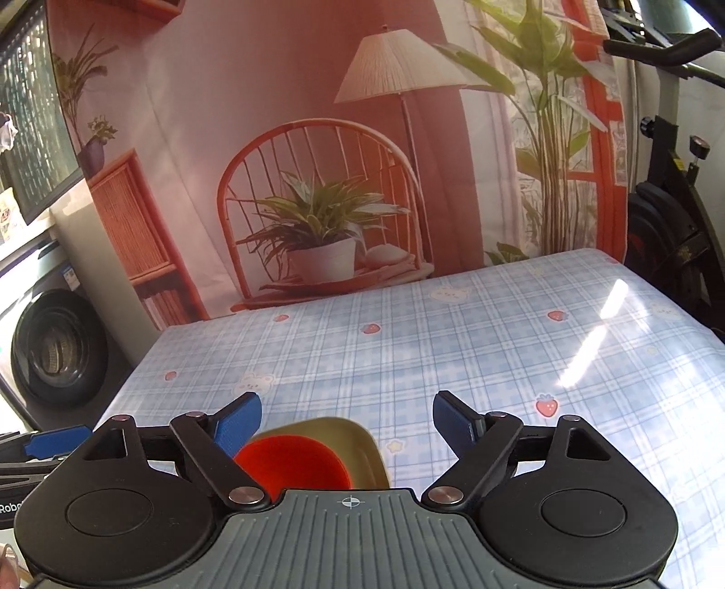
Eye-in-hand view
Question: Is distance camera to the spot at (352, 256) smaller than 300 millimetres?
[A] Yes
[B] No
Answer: B

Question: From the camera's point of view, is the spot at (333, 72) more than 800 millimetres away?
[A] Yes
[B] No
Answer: B

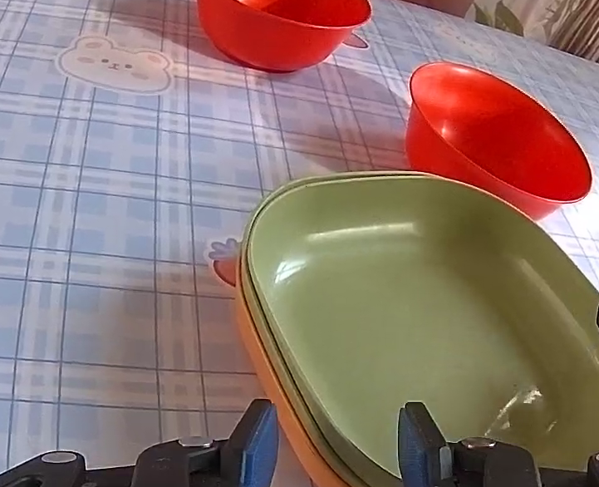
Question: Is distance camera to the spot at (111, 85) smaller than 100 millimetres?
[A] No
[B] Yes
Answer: A

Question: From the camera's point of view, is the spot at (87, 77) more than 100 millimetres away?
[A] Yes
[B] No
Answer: A

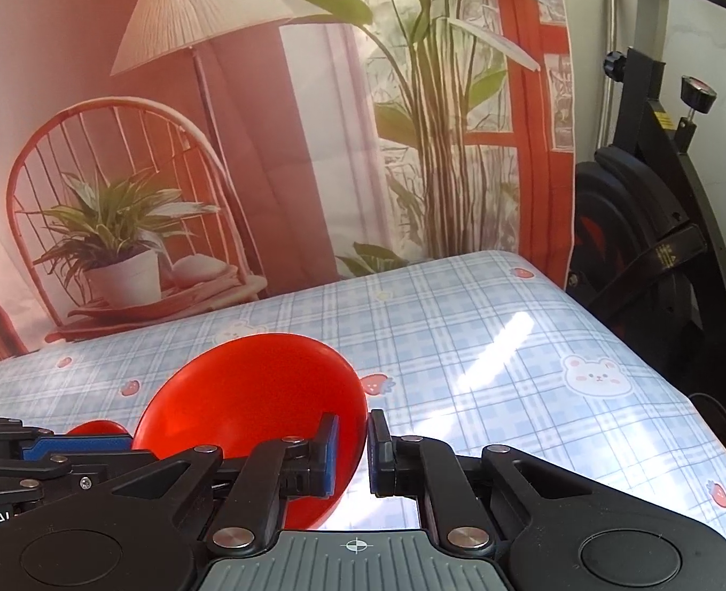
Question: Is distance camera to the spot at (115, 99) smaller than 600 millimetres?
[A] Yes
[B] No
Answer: A

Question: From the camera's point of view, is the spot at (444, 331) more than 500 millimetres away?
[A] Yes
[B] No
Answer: B

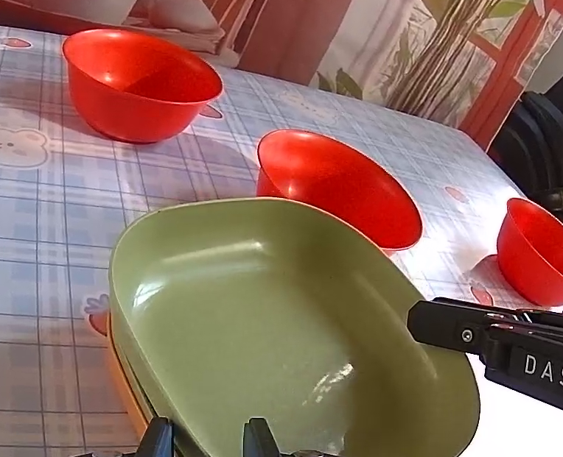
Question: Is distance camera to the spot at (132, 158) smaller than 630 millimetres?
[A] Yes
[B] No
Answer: A

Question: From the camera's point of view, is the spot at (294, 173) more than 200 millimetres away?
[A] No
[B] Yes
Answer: B

